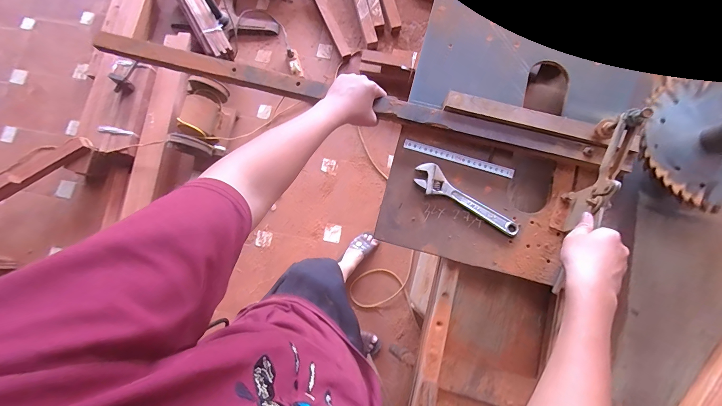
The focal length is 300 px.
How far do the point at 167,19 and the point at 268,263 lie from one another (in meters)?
1.438

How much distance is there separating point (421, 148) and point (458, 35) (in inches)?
9.65

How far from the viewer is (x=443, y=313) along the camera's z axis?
522 mm

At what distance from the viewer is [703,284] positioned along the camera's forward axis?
558 mm

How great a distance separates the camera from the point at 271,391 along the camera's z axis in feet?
0.838

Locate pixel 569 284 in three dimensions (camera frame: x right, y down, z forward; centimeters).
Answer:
(25.2, 9.8, 36.6)

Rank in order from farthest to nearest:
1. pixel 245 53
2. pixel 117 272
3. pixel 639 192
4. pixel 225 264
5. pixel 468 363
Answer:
1. pixel 245 53
2. pixel 639 192
3. pixel 468 363
4. pixel 225 264
5. pixel 117 272

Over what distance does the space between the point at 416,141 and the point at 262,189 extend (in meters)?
0.321

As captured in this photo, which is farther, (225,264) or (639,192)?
(639,192)

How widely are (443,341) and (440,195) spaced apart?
0.248 metres

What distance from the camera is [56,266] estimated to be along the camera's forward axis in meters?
0.158

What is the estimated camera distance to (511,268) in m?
0.508

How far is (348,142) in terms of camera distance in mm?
1477

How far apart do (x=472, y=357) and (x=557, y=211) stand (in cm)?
29.3

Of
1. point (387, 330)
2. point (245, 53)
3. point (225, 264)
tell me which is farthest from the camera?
point (245, 53)

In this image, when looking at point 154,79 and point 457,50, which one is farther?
point 154,79

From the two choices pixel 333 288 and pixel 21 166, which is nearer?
pixel 333 288

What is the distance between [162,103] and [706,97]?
173.4cm

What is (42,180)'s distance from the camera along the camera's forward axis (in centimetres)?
136.0

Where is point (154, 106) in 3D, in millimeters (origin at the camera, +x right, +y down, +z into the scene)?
(-913, -428, 1346)

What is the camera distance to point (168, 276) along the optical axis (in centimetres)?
19.7

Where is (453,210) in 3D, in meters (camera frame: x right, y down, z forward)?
(0.162, 0.013, 0.532)

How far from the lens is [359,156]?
4.760 feet
